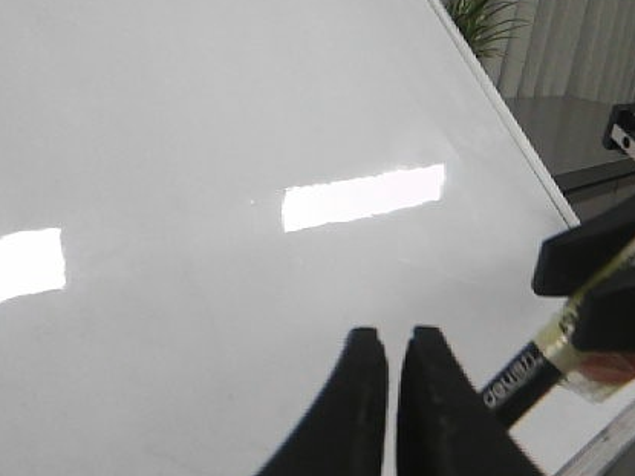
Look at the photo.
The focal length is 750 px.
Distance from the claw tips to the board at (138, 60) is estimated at 13 in.
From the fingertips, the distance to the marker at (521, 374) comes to 5 in.
